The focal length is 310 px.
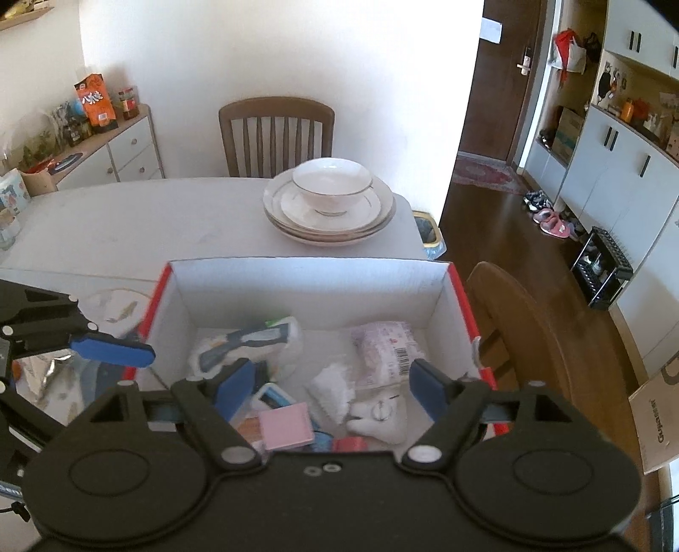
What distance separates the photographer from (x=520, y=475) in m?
0.042

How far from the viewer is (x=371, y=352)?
0.969ft

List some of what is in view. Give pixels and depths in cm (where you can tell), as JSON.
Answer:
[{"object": "blue-white packet", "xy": [244, 339], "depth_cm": 26.8}, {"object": "white bowl", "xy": [333, 184], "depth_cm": 44.8}, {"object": "white plush toy", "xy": [380, 418], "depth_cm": 26.8}, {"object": "pink tissue pack", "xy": [388, 346], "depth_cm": 29.4}, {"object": "silvery wrapper", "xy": [51, 369]}]

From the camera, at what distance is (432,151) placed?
3.759 feet

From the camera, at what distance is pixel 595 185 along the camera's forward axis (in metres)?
1.478

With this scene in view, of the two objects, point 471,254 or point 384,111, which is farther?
point 471,254

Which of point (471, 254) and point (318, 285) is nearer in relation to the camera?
point (318, 285)

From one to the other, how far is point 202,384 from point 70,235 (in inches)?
25.98

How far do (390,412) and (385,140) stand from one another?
1121mm

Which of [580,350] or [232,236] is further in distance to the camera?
[580,350]

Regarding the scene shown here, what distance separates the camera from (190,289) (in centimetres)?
30.8

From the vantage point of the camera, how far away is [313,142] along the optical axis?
42.57 inches

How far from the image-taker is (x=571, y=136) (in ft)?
5.464

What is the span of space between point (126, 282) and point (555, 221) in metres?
2.487

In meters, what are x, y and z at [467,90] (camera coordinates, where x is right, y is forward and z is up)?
(0.501, 0.930, 0.740)

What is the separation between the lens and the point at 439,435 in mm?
62

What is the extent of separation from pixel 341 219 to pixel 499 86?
9.098ft

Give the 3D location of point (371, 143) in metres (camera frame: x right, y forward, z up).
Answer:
(0.152, 1.148, 0.574)
